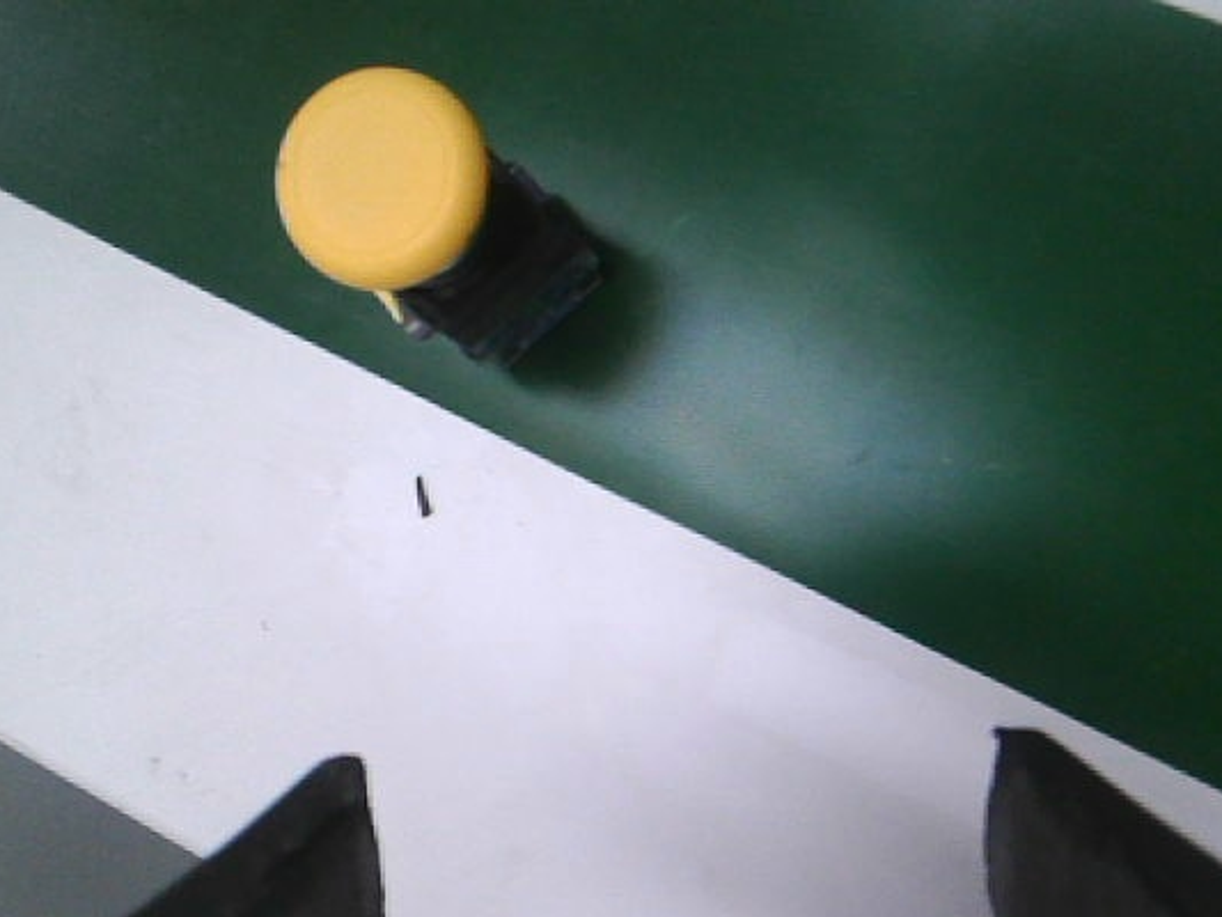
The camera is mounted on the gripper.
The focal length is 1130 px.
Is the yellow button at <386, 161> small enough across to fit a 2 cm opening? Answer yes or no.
no
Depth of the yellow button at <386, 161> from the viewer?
roughly 18.8 cm
